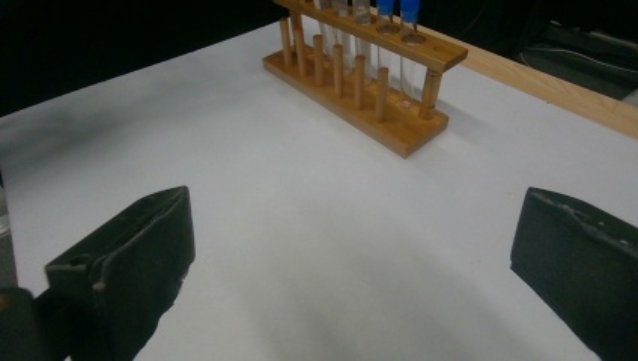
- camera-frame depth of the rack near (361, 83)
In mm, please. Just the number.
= 320
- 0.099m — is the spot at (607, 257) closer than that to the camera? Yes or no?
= Yes
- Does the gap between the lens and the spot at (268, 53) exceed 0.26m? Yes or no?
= Yes
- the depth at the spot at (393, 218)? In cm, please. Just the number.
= 26.7
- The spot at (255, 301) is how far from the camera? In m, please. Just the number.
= 0.226
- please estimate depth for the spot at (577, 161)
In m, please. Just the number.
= 0.299
